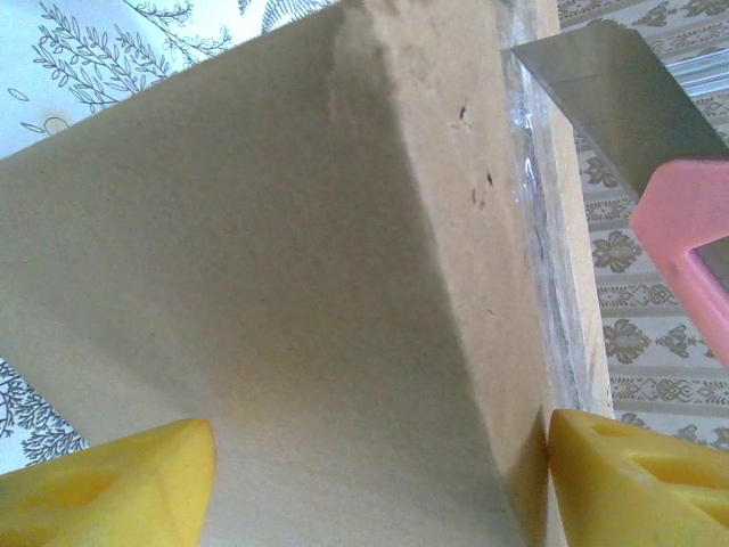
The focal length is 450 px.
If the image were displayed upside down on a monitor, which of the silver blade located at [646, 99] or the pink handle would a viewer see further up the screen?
the pink handle
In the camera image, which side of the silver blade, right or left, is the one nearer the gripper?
left
